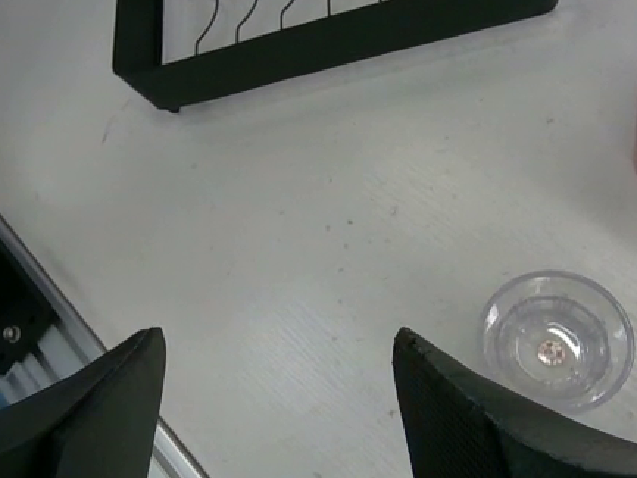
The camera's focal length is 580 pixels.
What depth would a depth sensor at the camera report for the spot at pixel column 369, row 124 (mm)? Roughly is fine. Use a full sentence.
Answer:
Relative to the camera, the spot at pixel column 369, row 124 sits at a depth of 393 mm.
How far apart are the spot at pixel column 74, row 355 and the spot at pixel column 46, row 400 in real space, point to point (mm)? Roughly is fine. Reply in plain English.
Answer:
Straight-line distance, the spot at pixel column 74, row 355 to the spot at pixel column 46, row 400: 365 mm.
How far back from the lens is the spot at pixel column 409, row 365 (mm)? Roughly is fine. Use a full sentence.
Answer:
The estimated depth of the spot at pixel column 409, row 365 from the camera is 130 mm.
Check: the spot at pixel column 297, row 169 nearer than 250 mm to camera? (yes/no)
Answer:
no
